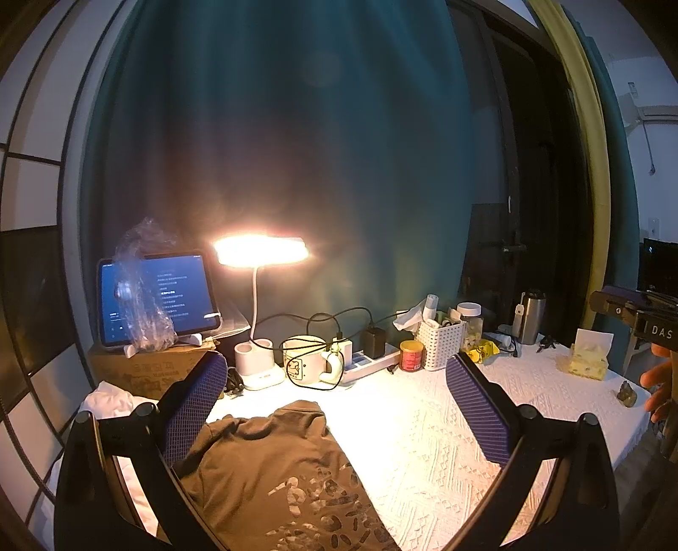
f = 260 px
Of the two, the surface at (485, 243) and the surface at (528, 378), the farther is the surface at (485, 243).
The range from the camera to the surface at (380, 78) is 41.7 cm.
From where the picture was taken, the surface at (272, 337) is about 58.7 cm away.
